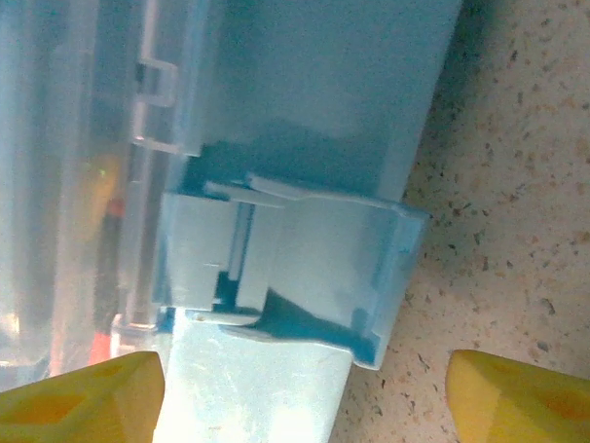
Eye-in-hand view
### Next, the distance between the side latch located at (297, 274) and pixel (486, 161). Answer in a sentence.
In the real scene, the side latch located at (297, 274) and pixel (486, 161) are separated by 6.8 centimetres, point to point.

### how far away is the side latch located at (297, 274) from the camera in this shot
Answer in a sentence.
The distance between the lens and the side latch located at (297, 274) is 10.2 centimetres.

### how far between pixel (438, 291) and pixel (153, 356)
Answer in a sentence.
In the real scene, pixel (438, 291) and pixel (153, 356) are separated by 9.3 centimetres, point to point.

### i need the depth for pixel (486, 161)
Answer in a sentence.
From the look of it, pixel (486, 161) is 11.6 centimetres from the camera.

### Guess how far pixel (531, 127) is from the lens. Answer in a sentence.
Pixel (531, 127) appears at a camera distance of 10.3 centimetres.

